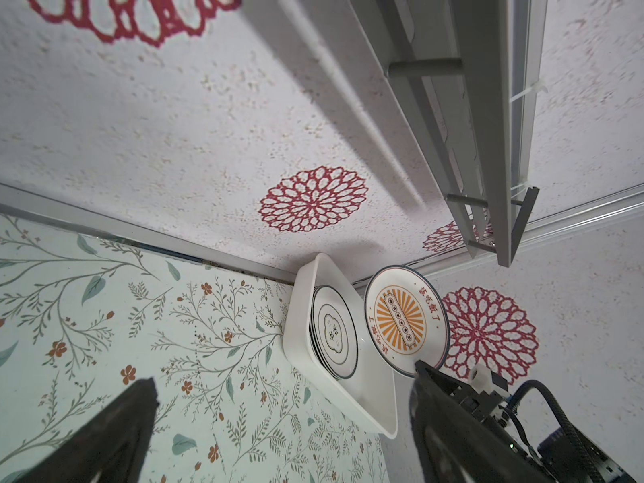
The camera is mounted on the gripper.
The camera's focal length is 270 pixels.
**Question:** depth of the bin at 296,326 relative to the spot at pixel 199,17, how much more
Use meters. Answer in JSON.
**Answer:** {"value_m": 0.298}

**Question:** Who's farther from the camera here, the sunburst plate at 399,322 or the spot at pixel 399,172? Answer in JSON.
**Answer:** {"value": "sunburst plate at 399,322"}

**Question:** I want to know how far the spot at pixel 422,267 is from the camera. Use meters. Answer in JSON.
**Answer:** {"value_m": 0.788}

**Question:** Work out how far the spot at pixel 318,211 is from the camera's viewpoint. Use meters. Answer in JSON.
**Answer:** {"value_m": 0.452}

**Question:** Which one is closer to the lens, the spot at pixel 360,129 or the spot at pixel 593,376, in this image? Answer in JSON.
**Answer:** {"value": "spot at pixel 360,129"}

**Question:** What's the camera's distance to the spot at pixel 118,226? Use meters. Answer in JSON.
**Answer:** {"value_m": 0.312}

